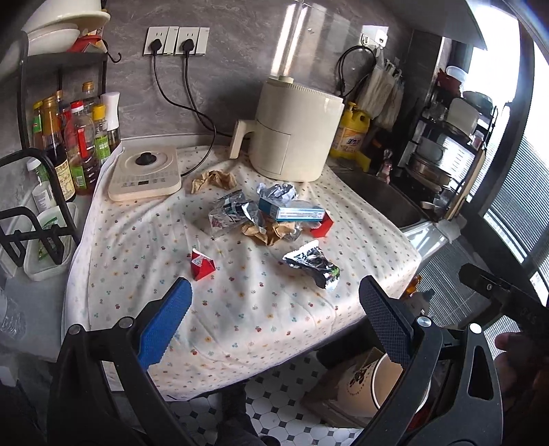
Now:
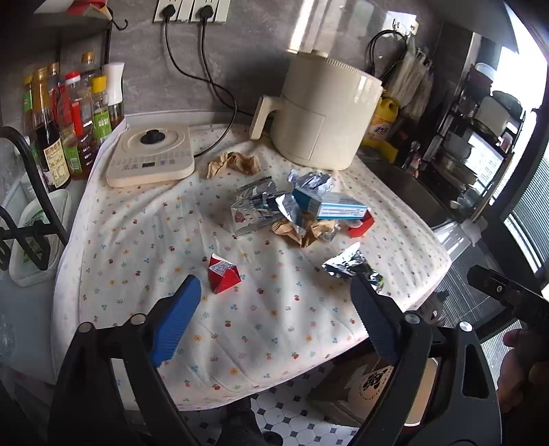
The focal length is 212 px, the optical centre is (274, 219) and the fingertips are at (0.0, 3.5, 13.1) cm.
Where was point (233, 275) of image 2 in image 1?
[209, 265]
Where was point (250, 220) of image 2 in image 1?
[224, 224]
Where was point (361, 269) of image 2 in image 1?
[319, 261]
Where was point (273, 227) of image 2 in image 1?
[243, 229]
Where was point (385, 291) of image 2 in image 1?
[345, 281]
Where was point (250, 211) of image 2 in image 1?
[223, 217]
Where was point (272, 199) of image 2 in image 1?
[239, 207]
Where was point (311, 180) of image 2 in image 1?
[275, 191]
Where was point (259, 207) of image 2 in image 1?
[229, 213]
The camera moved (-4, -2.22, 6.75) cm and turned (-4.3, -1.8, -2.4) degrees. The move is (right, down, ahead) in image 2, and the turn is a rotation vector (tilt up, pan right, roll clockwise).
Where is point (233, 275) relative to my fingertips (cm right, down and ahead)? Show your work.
Same point in image 1: (209, 265)
Lens distortion: small
Corrected for the turn = (209, 265) rotated by (4.3, 1.8, 2.4) degrees = (216, 246)
Disparity in y = 246 - 275 = -29 px
Pixels from centre = 246 - 219 = 27 px
Depth = (focal length * move down - pixels from centre * move ahead) / disparity = (212 * (-2.22) - 27 * 6.75) / (-29) = (-470.64 - 182.25) / (-29) = -652.89 / (-29) = 22.5 cm
Right of the camera ≈ -4.5 cm
Down from the camera ≈ 6.1 cm
From the fingertips = (right, down, depth) - fingertips = (-4.5, 6.1, 22.5) - (0.0, 3.5, 13.1) = (-4.5, 2.6, 9.4) cm
Between the fingers? no
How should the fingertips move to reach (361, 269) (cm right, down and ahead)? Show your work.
Same point in image 1: (319, 261)
Lens distortion: too large to triangulate
Depth by eye ≈ 26.1 cm
Right of the camera ≈ 11.7 cm
Down from the camera ≈ 6.6 cm
From the fingertips = (right, down, depth) - fingertips = (11.7, 6.6, 26.1) - (0.0, 3.5, 13.1) = (11.7, 3.1, 13.0) cm
Between the fingers? no
